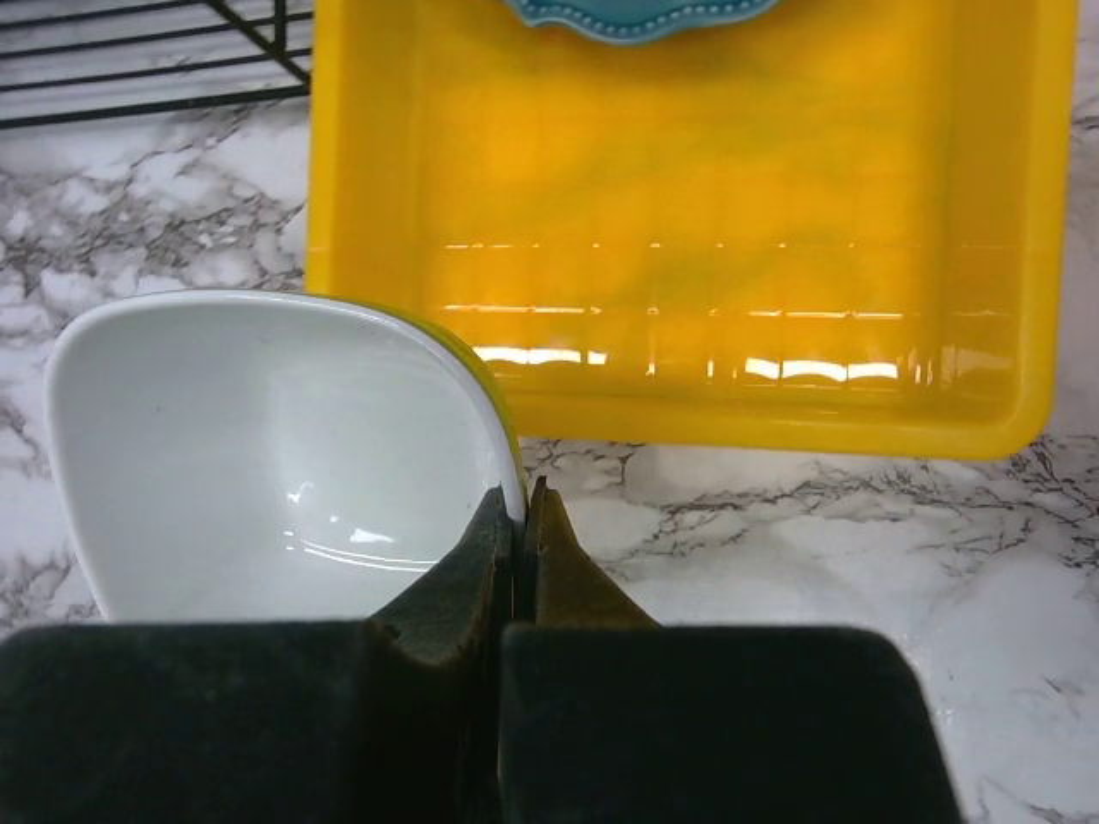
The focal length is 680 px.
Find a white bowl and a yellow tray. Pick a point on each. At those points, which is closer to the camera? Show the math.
White bowl: at (268, 455), depth ≈ 17.1 cm
Yellow tray: at (773, 230), depth ≈ 27.0 cm
Depths: 17.1 < 27.0
Answer: white bowl
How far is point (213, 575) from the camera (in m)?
0.17
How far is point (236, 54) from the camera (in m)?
0.32
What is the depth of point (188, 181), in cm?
32.6
